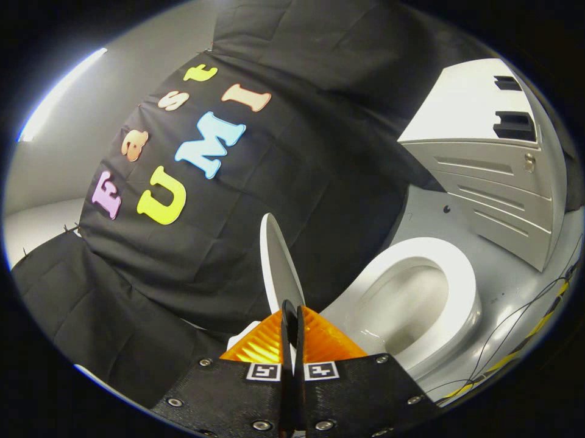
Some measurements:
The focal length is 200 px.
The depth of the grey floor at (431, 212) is 94.1cm.
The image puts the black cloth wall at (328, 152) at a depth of 102.2cm.
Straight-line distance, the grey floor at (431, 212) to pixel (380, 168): 42.8cm.
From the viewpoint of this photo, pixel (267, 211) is 100.5cm away.
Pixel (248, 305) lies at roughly 103.7cm from the camera.
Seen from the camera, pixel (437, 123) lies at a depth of 32.0cm.
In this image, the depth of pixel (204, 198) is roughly 94.6cm.
